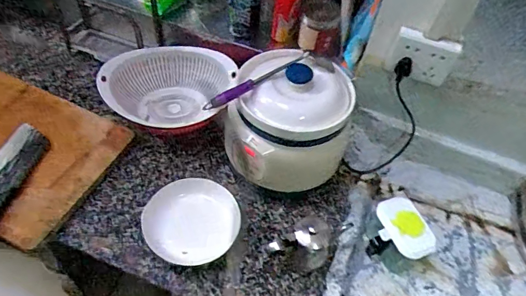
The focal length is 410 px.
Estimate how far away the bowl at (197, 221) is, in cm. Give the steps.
Edges: (140, 221), (241, 221)
True span ~ 18.3 cm
Span in pixels = 241 - 140 = 101 px
Distance from the camera = focal length * true span / span in pixels = 410 * 18.3 / 101 = 74.3 cm
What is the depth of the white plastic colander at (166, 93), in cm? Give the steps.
Edges: (96, 84), (235, 84)
True span ~ 30.4 cm
Span in pixels = 235 - 96 = 139 px
Distance from the camera = focal length * true span / span in pixels = 410 * 30.4 / 139 = 89.7 cm
